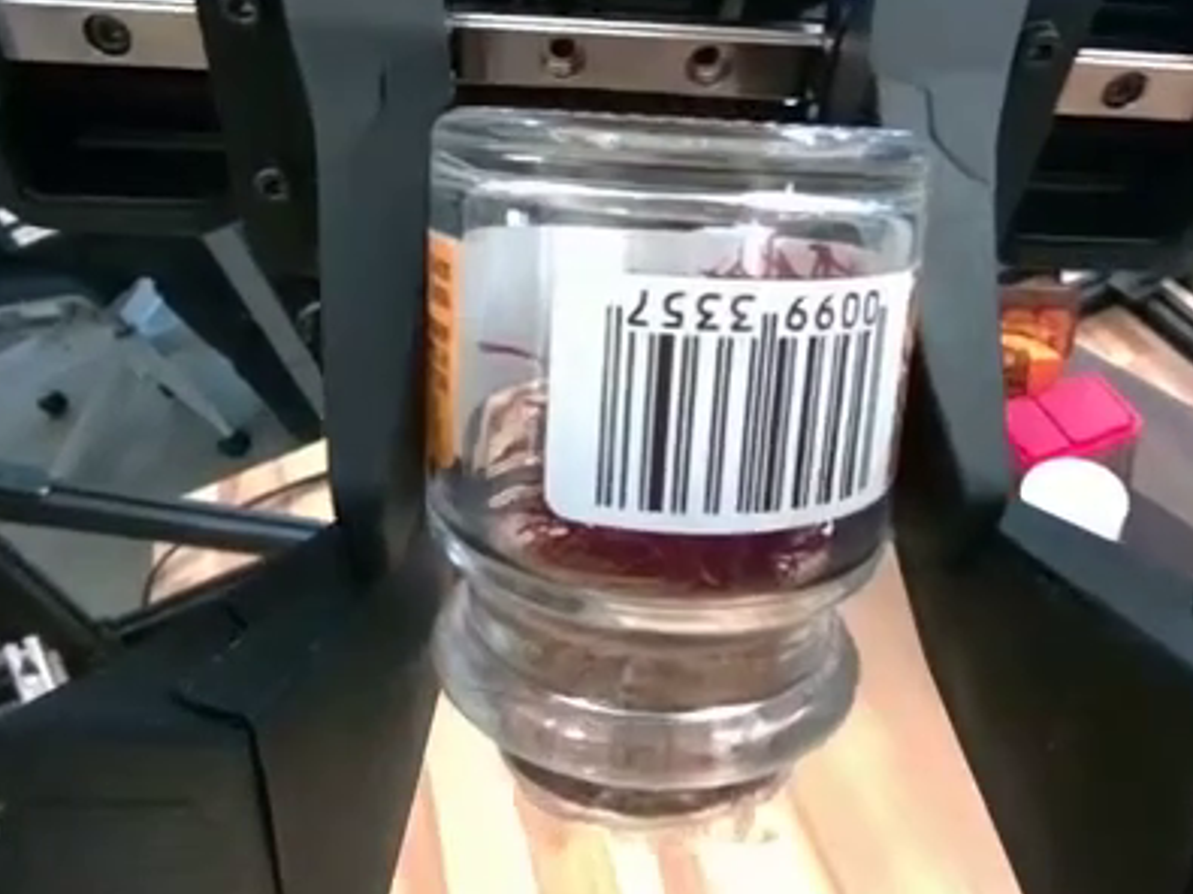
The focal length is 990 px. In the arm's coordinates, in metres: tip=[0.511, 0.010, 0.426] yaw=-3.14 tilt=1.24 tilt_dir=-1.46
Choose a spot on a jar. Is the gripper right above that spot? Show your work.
Jar: pixel (675, 258)
Where the gripper would land: (700, 522)
Gap right in the picture: about 0.008 m, after correcting for the viewing angle (in raw pixels, the point is left of the landing spot)
Gap up in the picture: about -0.011 m, after correcting for the viewing angle (in raw pixels, the point is above the landing spot)
Picture right, in the arm's axes = (cos(yaw), sin(yaw)) = (cos(-3.14), sin(-3.14)) = (-1.000, -0.002)
Picture up, in the arm's axes = (-sin(yaw), cos(yaw)) = (0.002, -1.000)
Move = gap right * picture right + gap up * picture up = 0.008 * (-1.000, -0.002) + (-0.011) * (0.002, -1.000) = (-0.008, 0.011) m
New position = tip + move = (0.511, 0.010) + (-0.008, 0.011) = (0.503, 0.021) m
Length of the move = sqrt((-0.008)^2 + 0.011^2) = 0.014 m
Lined up (within 0.02 m)? 0.014 < 0.02, so yes
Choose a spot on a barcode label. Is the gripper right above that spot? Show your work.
Barcode label: pixel (720, 376)
Where the gripper would land: (700, 522)
Gap right in the picture: about 0.009 m
Gap up in the picture: about -0.015 m, after correcting for the viewing angle (in raw pixels, the point is above the landing spot)
Picture right, in the arm's axes = (cos(yaw), sin(yaw)) = (cos(-3.14), sin(-3.14)) = (-1.000, -0.002)
Picture up, in the arm's axes = (-sin(yaw), cos(yaw)) = (0.002, -1.000)
Move = gap right * picture right + gap up * picture up = 0.009 * (-1.000, -0.002) + (-0.015) * (0.002, -1.000) = (-0.009, 0.015) m
New position = tip + move = (0.511, 0.010) + (-0.009, 0.015) = (0.502, 0.025) m
Length of the move = sqrt((-0.009)^2 + 0.015^2) = 0.017 m
Lined up (within 0.02 m)? 0.017 < 0.02, so yes
